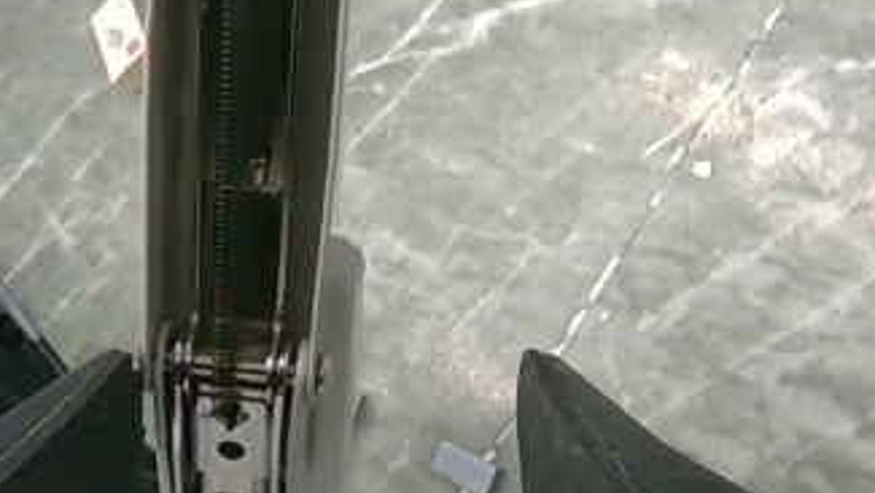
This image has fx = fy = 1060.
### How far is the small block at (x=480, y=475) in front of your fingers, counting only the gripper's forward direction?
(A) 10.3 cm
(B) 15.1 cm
(A) 10.3 cm

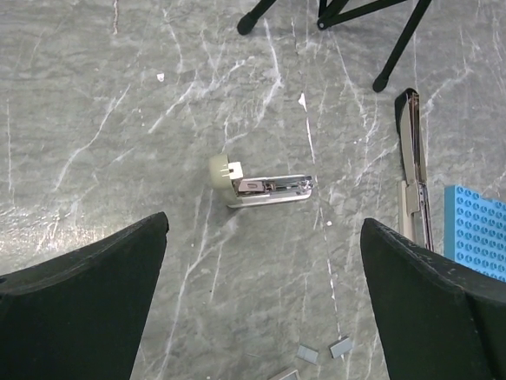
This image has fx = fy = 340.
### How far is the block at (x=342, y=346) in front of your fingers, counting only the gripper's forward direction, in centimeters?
1.9 cm

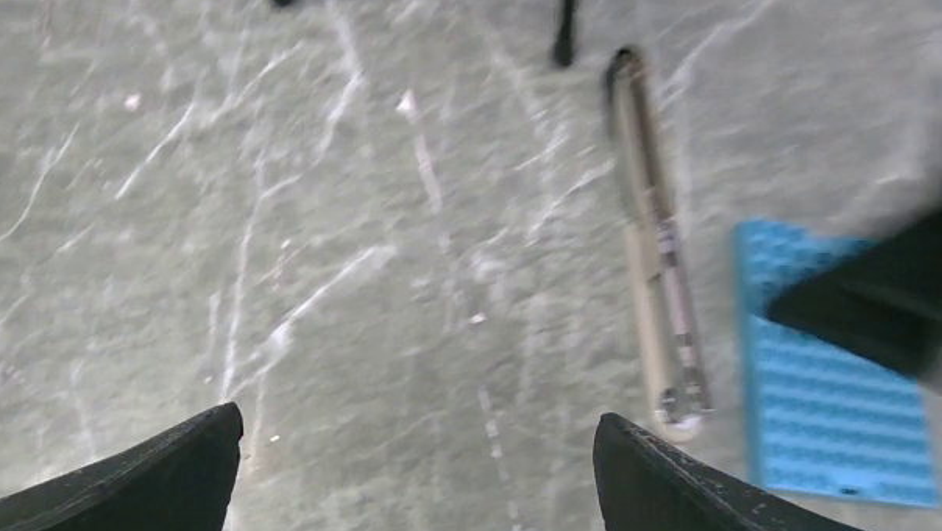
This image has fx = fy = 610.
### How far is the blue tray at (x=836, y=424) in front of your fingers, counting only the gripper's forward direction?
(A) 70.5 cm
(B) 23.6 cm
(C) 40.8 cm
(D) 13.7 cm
(D) 13.7 cm

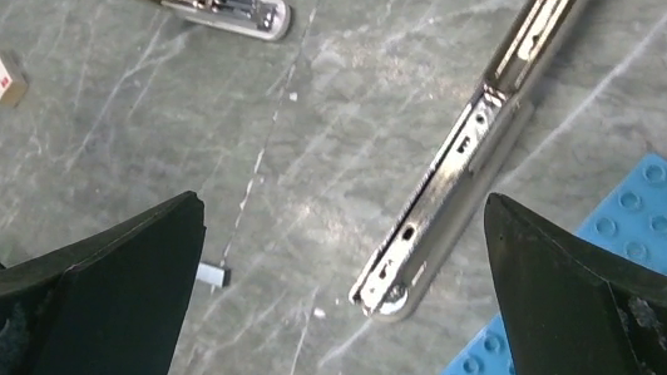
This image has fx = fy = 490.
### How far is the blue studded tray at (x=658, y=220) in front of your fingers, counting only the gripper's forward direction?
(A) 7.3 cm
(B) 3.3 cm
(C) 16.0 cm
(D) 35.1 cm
(B) 3.3 cm

